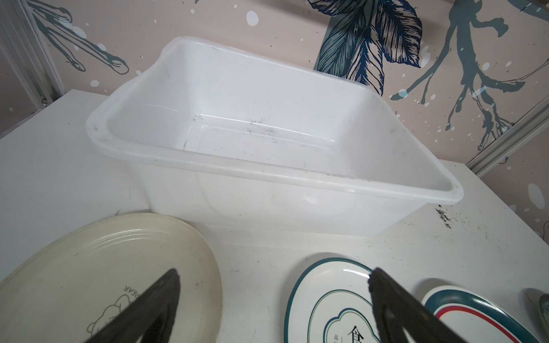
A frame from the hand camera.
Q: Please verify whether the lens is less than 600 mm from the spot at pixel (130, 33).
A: Yes
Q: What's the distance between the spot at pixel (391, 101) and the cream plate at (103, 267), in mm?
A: 641 mm
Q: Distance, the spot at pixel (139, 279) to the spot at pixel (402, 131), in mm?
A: 429 mm
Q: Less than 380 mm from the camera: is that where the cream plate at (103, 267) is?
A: Yes
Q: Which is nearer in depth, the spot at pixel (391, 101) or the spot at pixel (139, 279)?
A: The spot at pixel (139, 279)
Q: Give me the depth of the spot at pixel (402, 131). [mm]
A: 334 mm
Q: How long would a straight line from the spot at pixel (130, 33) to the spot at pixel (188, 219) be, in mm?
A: 361 mm
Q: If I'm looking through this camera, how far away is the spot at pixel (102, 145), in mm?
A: 151 mm
